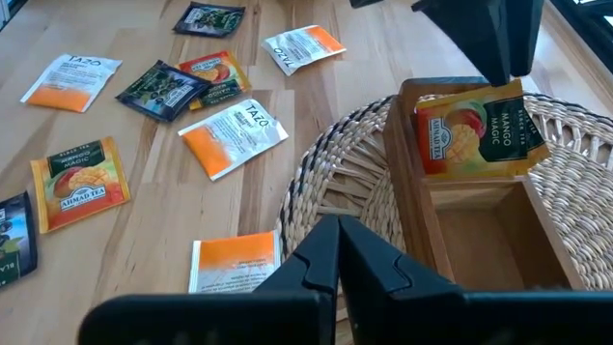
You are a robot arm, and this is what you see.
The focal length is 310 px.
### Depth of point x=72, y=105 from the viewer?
12.4 in.

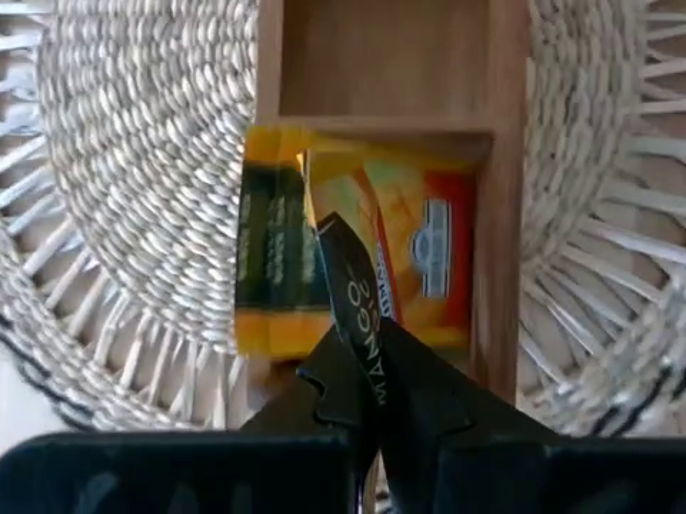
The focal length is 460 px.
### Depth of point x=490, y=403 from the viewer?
2.6 in.

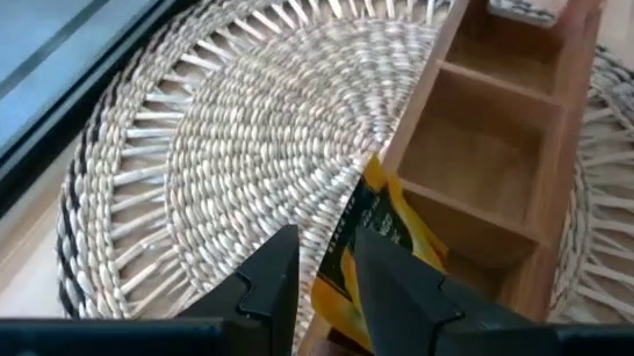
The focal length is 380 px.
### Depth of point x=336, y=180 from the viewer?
8.8 in.

